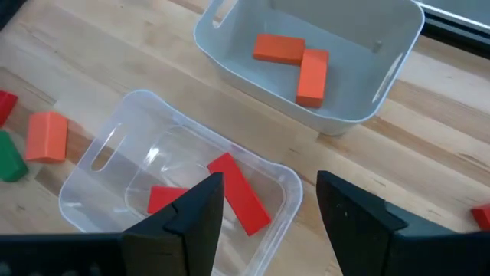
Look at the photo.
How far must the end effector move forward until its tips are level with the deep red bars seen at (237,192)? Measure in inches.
5.3 inches
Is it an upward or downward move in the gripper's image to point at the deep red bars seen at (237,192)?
down
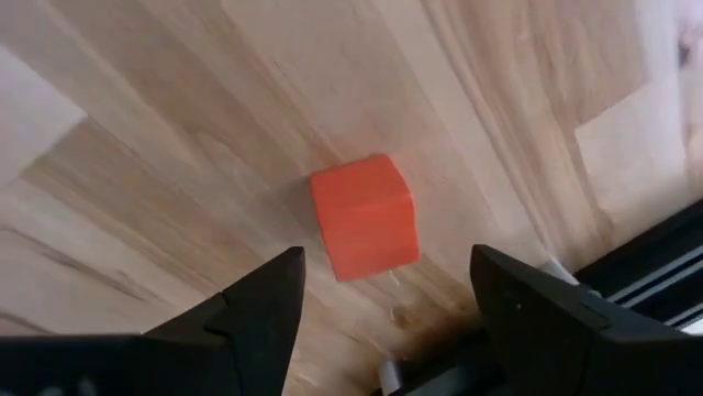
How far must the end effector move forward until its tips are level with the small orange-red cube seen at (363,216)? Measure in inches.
0.3 inches
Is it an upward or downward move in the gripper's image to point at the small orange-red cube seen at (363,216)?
up
